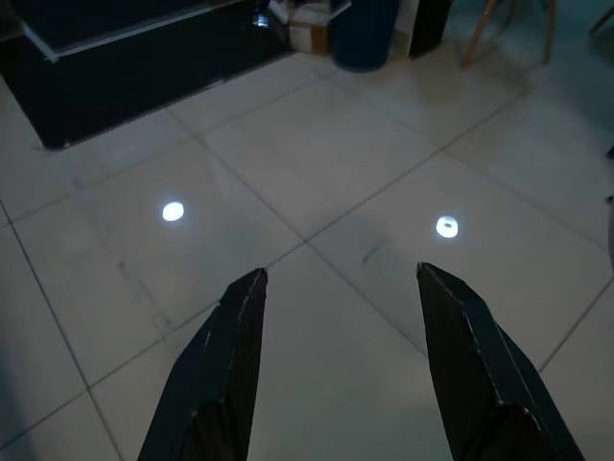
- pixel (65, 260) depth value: 95.2 centimetres.
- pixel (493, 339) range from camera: 7.6 centimetres.
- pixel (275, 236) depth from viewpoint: 100.6 centimetres.
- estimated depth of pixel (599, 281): 93.6 centimetres.
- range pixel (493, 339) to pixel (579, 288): 104.5 centimetres.
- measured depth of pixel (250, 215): 105.0 centimetres.
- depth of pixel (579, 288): 92.4 centimetres.
